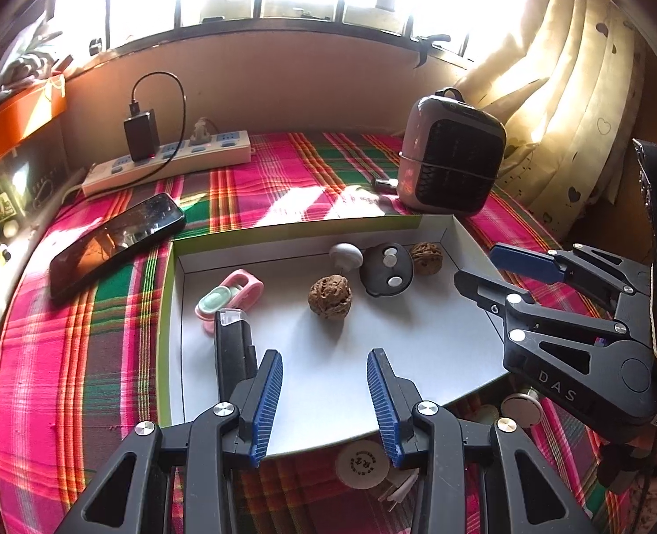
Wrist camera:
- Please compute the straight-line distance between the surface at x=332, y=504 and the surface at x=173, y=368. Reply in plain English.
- About 11.6 centimetres, straight-line.
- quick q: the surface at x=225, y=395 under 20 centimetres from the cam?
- yes
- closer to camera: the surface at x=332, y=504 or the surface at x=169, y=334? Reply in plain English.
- The nearer one is the surface at x=332, y=504.
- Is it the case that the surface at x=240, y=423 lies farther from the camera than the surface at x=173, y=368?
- no
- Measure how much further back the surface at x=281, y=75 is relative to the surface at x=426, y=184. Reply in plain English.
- Just about 11.9 centimetres.
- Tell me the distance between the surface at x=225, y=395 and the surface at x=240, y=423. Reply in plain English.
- About 5.3 centimetres, straight-line.
